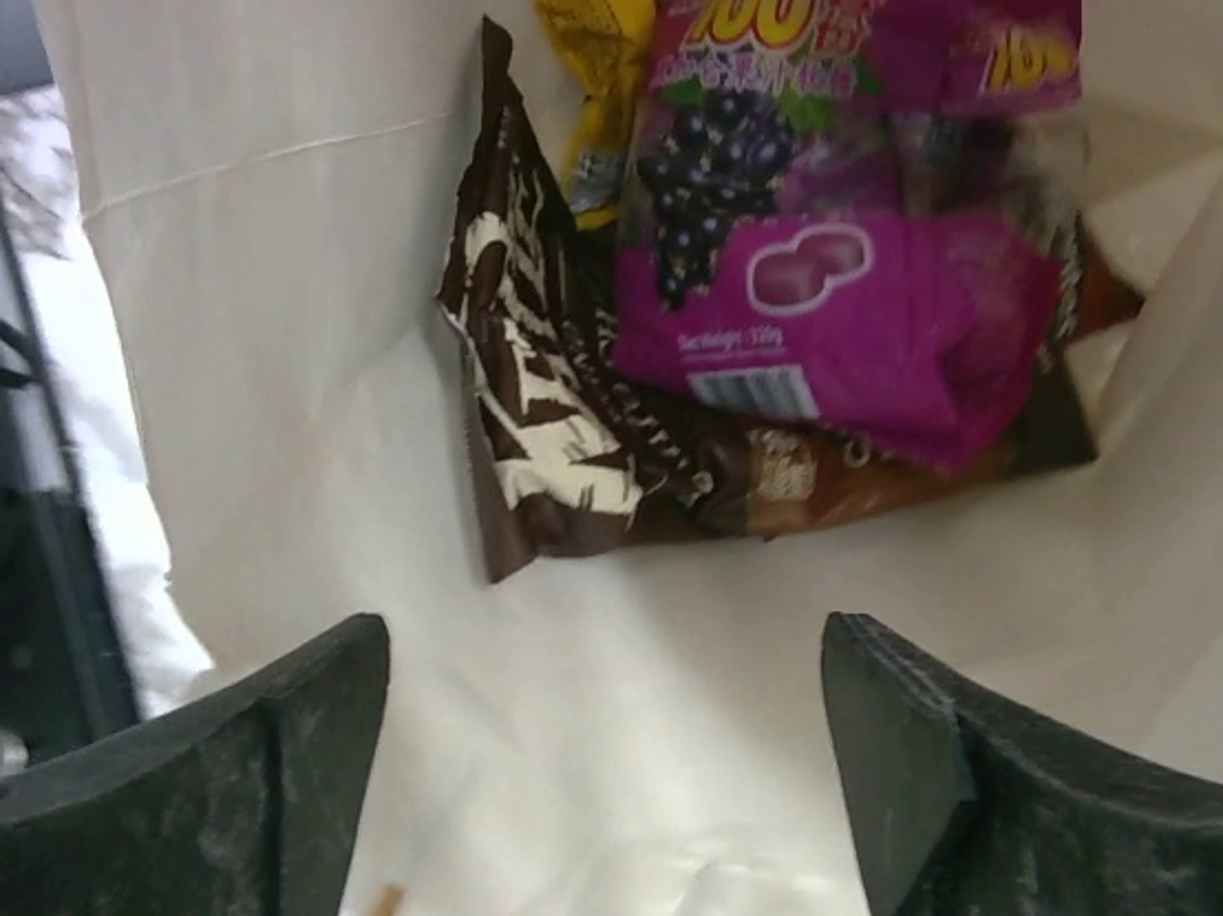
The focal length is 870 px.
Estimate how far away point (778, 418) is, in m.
0.299
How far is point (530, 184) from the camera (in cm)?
30.4
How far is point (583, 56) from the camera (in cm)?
30.2
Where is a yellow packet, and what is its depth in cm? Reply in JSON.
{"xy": [586, 56], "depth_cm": 30.2}
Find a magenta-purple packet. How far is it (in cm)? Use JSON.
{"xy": [862, 299], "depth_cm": 25.8}
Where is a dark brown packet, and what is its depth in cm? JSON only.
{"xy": [555, 411], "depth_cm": 25.9}
